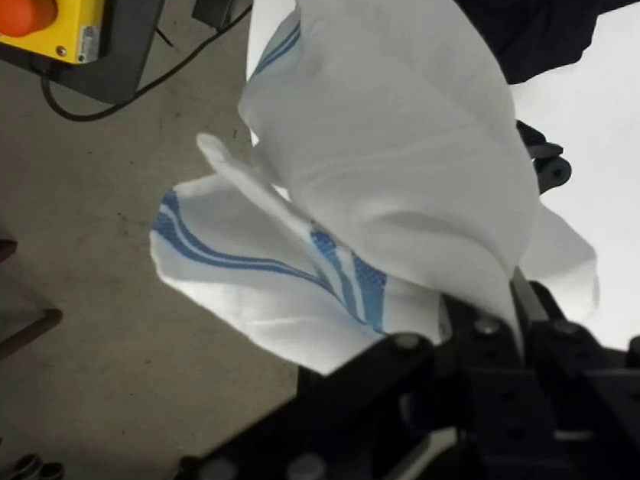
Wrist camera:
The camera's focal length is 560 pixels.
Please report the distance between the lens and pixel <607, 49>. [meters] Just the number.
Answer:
0.655
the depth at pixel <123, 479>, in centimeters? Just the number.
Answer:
203.9
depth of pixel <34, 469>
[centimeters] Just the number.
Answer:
198.2
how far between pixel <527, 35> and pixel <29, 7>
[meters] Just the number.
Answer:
0.483
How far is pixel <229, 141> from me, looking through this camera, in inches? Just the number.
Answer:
59.7
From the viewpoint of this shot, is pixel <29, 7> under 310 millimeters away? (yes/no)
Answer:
no
